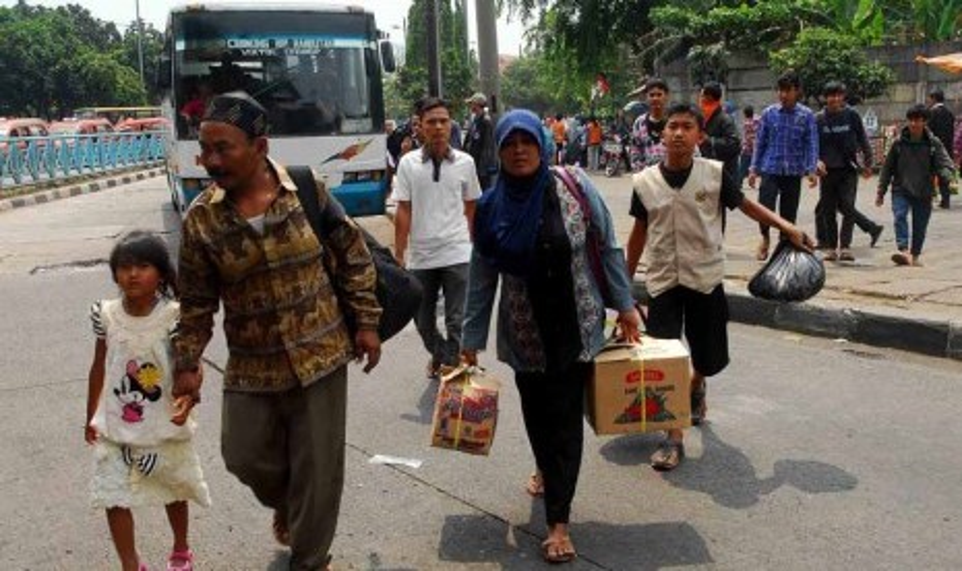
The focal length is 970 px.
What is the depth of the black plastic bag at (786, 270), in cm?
444.5
